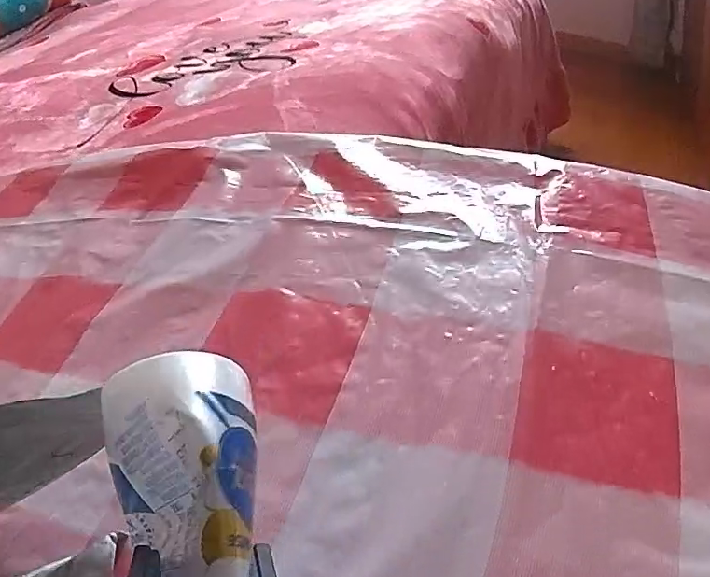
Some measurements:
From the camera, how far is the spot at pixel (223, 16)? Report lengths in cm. Estimated at 105.0 cm.
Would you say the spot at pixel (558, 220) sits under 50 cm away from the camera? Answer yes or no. Yes
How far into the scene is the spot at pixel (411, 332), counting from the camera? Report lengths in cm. 20.1 cm.
